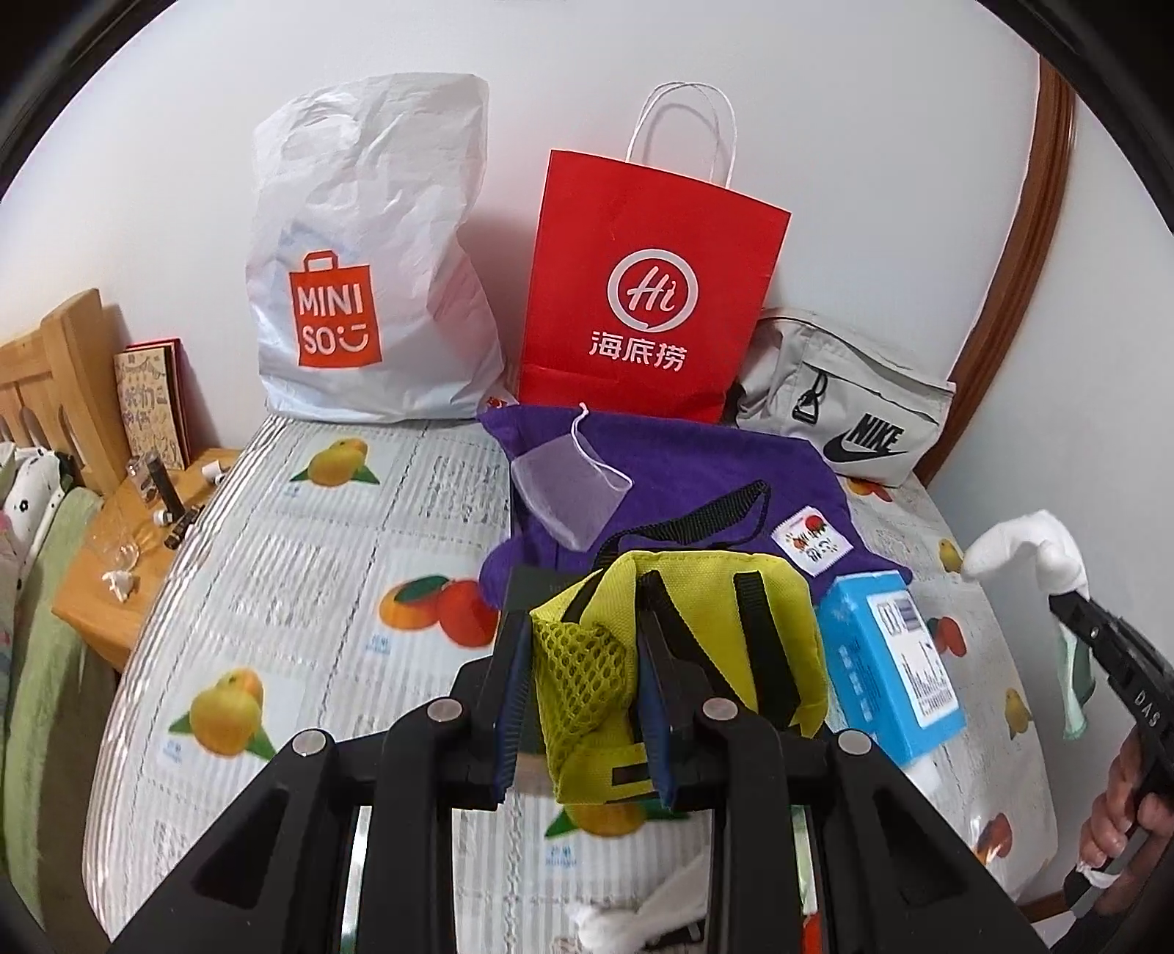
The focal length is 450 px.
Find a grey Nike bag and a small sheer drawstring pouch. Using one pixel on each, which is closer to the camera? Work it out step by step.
Grey Nike bag: pixel (843, 396), depth ~ 44.7 cm
Small sheer drawstring pouch: pixel (567, 492), depth ~ 36.8 cm
Depths: 36.8 < 44.7
Answer: small sheer drawstring pouch
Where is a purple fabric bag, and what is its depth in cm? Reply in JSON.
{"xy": [660, 484], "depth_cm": 42.2}
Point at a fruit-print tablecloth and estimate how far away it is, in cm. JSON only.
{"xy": [292, 588], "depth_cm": 27.3}
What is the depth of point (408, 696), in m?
0.244
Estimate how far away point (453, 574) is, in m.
0.313
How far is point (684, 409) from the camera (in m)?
0.473
